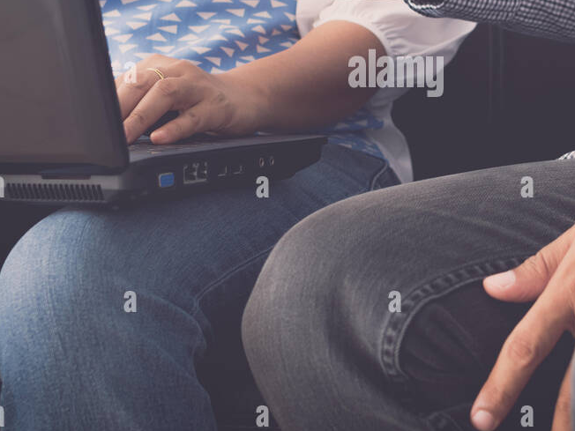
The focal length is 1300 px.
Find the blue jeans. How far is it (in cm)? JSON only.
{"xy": [145, 317], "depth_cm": 84.5}
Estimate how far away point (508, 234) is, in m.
0.837
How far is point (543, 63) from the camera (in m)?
1.316
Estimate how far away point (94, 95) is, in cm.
77.9
